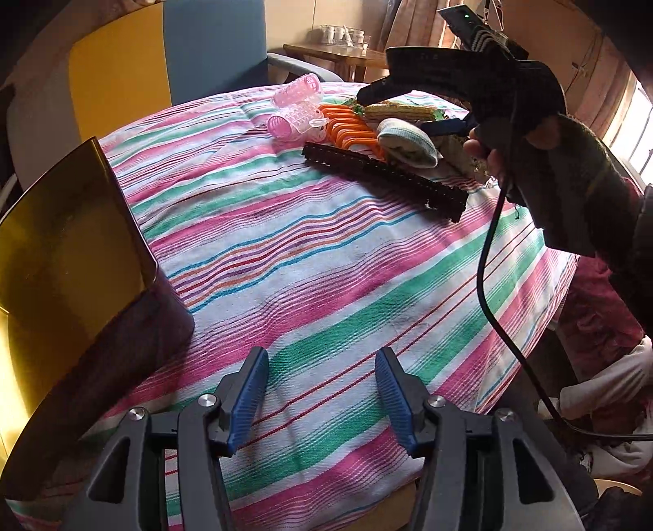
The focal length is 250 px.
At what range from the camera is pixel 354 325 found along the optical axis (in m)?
0.137

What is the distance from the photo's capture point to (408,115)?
8.74 inches

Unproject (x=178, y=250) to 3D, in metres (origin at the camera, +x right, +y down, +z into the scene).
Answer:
(-0.098, -0.024, 0.153)

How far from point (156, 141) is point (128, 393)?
29.7 cm

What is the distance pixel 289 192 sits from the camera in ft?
0.632

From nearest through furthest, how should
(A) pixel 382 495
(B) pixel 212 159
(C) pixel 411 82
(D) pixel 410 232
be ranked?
(A) pixel 382 495 → (C) pixel 411 82 → (D) pixel 410 232 → (B) pixel 212 159

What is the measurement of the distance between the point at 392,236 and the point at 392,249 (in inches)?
0.51

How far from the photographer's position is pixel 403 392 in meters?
0.083

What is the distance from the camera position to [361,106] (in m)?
0.249

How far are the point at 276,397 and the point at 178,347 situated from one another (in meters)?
0.058

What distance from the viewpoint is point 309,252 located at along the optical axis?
0.527 ft

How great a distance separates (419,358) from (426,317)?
0.027m

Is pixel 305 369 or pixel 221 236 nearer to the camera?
pixel 305 369

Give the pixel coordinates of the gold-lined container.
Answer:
(69, 261)

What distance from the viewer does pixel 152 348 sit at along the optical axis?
0.313ft

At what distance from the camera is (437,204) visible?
0.189m

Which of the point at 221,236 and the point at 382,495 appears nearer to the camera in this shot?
the point at 382,495

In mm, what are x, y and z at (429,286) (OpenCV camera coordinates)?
(72, 0, 156)
